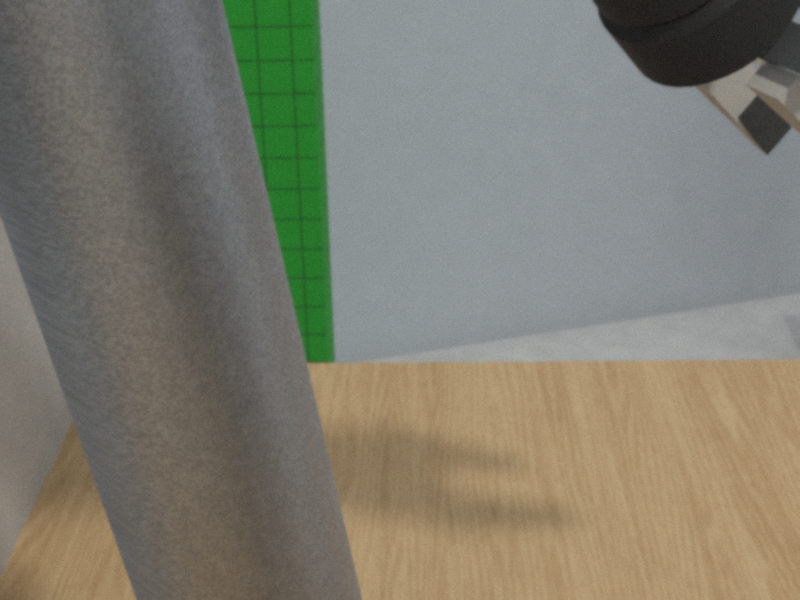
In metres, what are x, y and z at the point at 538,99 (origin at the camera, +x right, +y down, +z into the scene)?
(0.305, -0.442, 2.911)

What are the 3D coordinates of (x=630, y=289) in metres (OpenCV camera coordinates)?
(0.557, -0.025, 3.191)

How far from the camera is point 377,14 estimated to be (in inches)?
107.27

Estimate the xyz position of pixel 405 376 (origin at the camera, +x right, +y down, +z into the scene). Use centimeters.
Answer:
(0.5, 6.8, 118.1)

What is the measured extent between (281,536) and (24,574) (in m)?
0.547

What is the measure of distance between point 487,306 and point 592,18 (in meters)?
0.700

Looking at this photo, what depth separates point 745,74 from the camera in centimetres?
61.0

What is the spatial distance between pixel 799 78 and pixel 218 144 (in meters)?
0.244

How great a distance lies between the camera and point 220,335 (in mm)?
402

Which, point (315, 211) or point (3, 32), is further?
point (315, 211)

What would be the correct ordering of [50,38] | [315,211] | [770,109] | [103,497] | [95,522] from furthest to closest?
[315,211] > [95,522] > [770,109] > [103,497] > [50,38]

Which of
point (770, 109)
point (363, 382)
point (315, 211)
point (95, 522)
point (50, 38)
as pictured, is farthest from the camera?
point (315, 211)

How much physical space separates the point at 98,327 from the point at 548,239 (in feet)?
8.898

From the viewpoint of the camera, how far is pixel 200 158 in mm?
378

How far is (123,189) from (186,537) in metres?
0.127

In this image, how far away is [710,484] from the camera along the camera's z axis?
1.017 metres

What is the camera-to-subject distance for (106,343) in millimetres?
396

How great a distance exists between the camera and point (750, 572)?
918mm

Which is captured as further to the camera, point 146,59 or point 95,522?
point 95,522

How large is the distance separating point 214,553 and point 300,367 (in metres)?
0.068

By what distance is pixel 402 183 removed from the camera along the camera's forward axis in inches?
114.15

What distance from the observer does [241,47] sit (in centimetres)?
184.4

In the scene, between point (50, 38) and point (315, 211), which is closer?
point (50, 38)
